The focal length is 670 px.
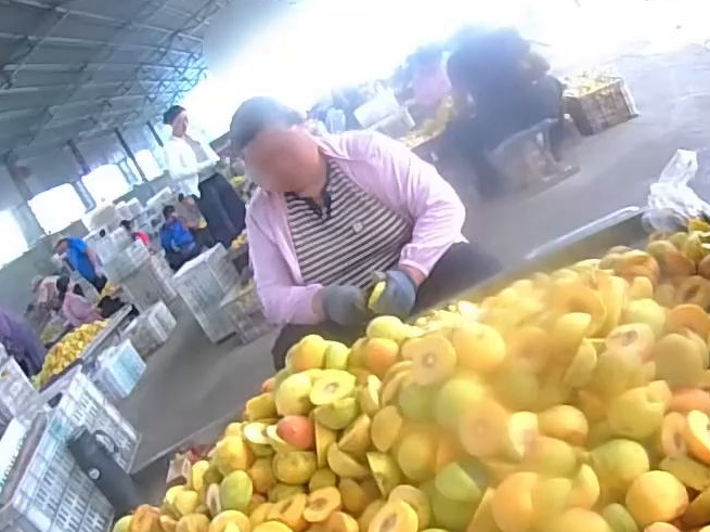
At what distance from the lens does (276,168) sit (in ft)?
5.432

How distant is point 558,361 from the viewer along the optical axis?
29.54 inches

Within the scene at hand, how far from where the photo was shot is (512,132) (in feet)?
12.607

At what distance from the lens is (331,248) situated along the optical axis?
1.665 meters

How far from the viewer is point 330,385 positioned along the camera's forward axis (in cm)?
94.4
